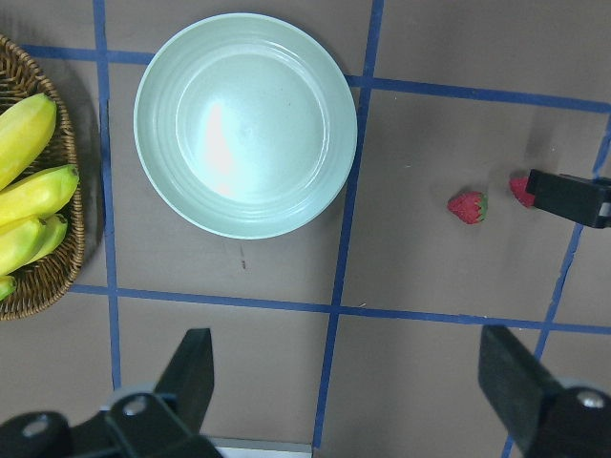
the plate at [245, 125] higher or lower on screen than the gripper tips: Higher.
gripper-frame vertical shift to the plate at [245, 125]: Up: 3.1 inches.
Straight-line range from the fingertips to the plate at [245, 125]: 11.7 inches.
